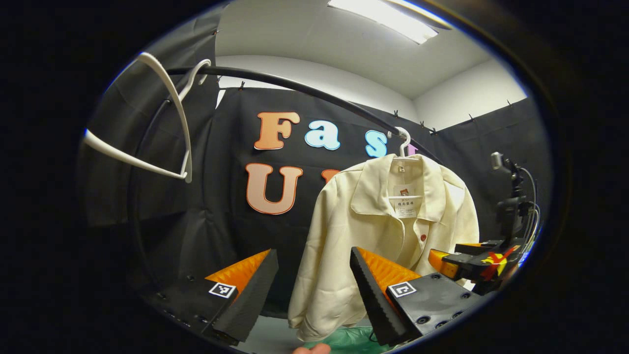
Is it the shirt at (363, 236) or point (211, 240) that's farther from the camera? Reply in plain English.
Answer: I'd go with point (211, 240).
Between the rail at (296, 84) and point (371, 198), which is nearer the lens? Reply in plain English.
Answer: The rail at (296, 84).
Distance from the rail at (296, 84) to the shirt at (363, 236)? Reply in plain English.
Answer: Around 37.3 cm, point to point.
